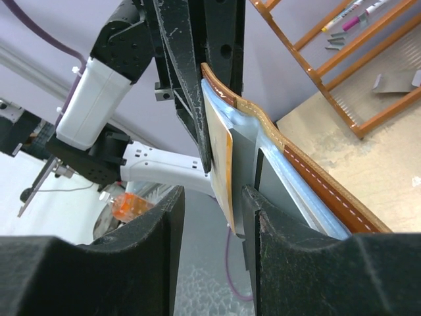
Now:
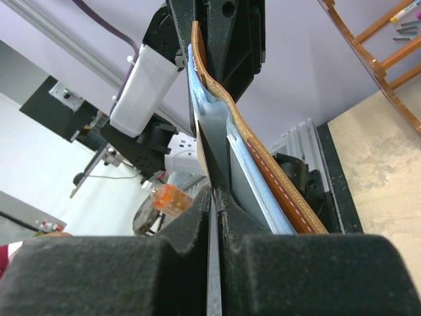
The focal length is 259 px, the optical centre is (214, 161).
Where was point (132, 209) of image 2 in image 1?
[91, 219]
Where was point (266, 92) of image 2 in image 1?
hidden
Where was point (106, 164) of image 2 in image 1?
[57, 176]
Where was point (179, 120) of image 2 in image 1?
[133, 128]
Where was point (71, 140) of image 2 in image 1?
[13, 154]
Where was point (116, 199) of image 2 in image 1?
[72, 209]
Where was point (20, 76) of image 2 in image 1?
out of view
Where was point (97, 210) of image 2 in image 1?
[51, 224]
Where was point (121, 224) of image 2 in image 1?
[81, 235]
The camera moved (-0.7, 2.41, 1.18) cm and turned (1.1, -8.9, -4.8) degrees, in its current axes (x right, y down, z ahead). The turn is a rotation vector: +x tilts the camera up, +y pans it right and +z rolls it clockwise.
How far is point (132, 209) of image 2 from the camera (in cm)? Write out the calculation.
Same point in image 1: (91, 219)
Lens distortion: small
Corrected for the turn = (91, 219) rotated by (-1.1, 8.9, 4.8) degrees = (133, 212)
Parallax in y = 212 - 209 = 3 px, too small to triangulate
Depth by eye ≈ 290.9 cm
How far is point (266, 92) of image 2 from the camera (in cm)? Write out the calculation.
Same point in image 1: hidden, so can't triangulate
Depth by eye ≈ 69.2 cm
